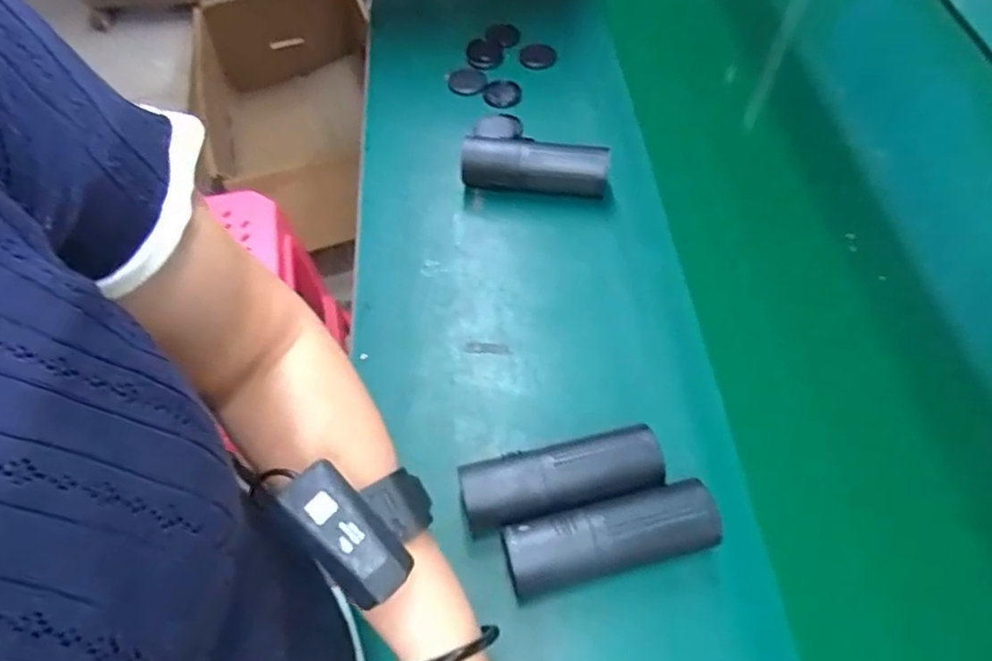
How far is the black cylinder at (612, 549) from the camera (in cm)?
50.1
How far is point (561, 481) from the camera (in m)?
0.511
